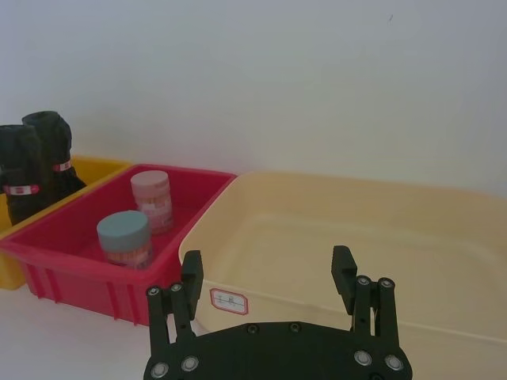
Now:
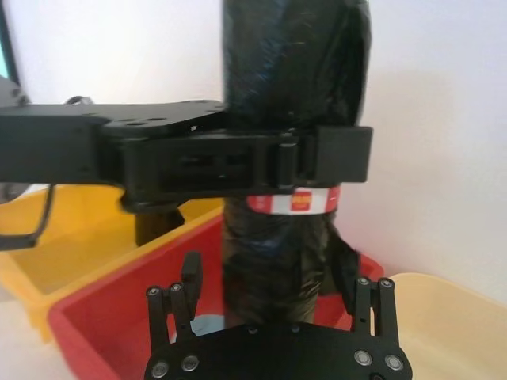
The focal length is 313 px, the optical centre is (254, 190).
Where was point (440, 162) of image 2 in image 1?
[248, 96]
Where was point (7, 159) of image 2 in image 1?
out of view
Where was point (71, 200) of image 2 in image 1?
out of view
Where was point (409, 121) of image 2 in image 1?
[223, 75]
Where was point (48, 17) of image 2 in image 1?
out of view
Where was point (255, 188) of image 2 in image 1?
moved
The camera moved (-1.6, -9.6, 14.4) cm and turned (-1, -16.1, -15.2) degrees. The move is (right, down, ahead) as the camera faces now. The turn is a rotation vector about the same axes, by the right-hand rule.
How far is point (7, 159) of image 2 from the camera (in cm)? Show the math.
In image 1: out of view, so can't triangulate
Depth ≈ 12.6 cm
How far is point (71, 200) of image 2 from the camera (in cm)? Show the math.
In image 1: out of view, so can't triangulate
Depth ≈ 37.9 cm
